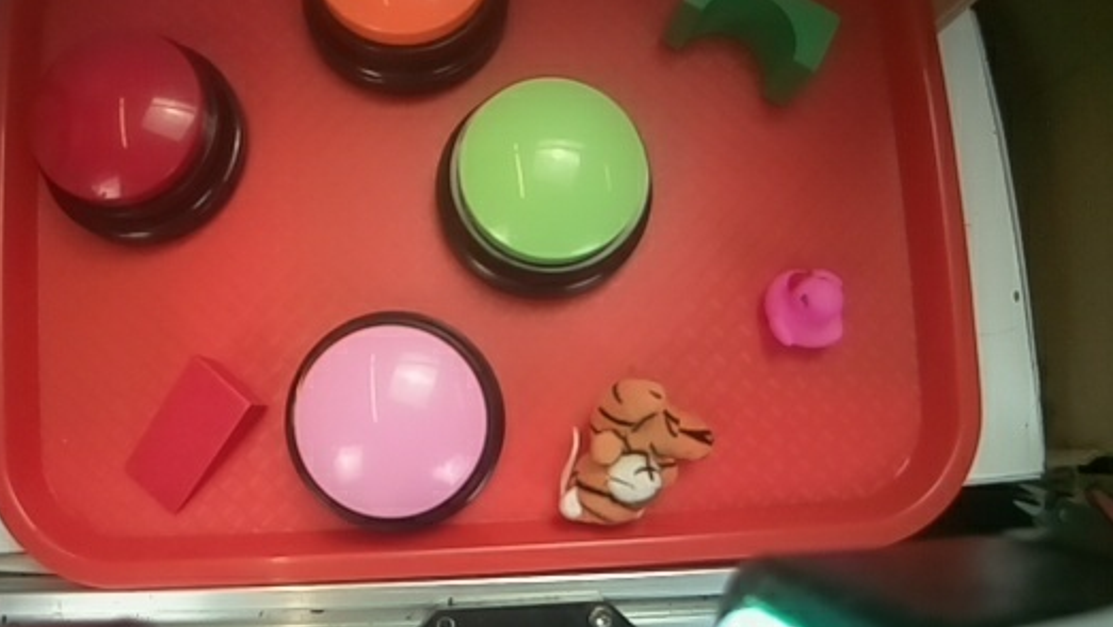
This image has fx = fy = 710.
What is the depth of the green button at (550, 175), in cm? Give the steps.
Actual size ~ 7.8 cm
Opposite edges: (550, 77), (550, 265)
Size in pixels = 265 - 77 = 188 px
Depth = focal length * actual size / size in pixels = 710 * 7.8 / 188 = 29.5 cm
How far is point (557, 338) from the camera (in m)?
0.31
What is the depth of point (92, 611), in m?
0.31
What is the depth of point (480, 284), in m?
0.32
